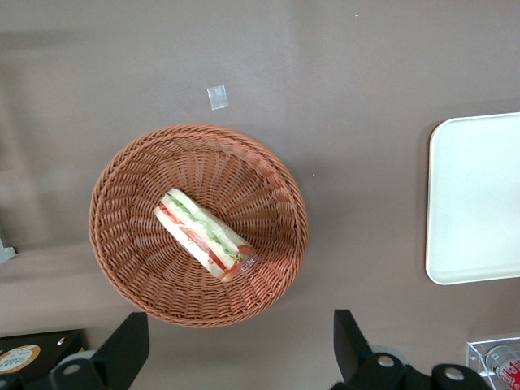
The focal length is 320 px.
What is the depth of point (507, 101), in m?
0.457
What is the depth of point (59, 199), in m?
0.471
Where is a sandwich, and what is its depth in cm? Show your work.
Location: (204, 234)
Edge pixels: (190, 253), (218, 218)
Size in pixels = sqrt((218 - 190)**2 + (253 - 218)**2) = 45 px
Real size ~ 5.6 cm
Distance = focal length * real size / size in pixels = 320 * 5.6 / 45 = 39.8 cm
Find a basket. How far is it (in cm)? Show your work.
Location: (131, 244)
Edge pixels: (88, 225), (307, 225)
Size in pixels = 307 - 88 = 219 px
Real size ~ 29.6 cm
Distance = focal length * real size / size in pixels = 320 * 29.6 / 219 = 43.3 cm
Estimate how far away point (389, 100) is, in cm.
45.1
